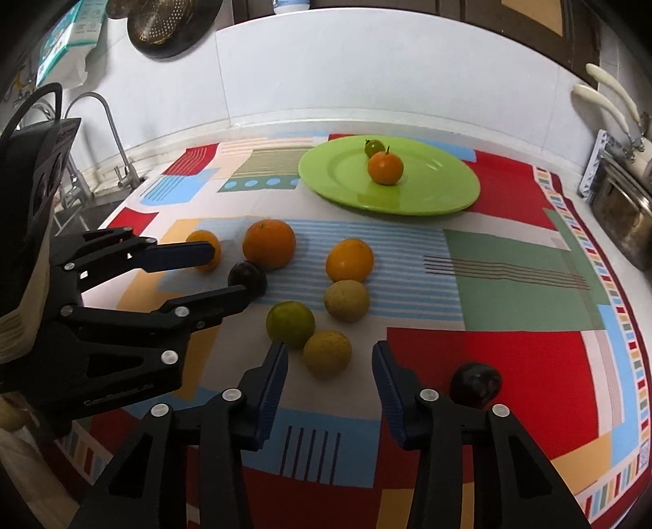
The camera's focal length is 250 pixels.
<question>The yellow fruit seen at column 327, row 351: how wide (cm)? Answer in a sentence.</question>
<answer>The span of the yellow fruit seen at column 327, row 351 from edge to edge is 2.6 cm.</answer>
<question>In the actual world, the yellow fruit seen at column 327, row 351 is how far from the green plate seen at column 438, row 184 (cm)? Answer in a sentence.</question>
<answer>The actual distance between the yellow fruit seen at column 327, row 351 and the green plate seen at column 438, row 184 is close to 23.6 cm.</answer>
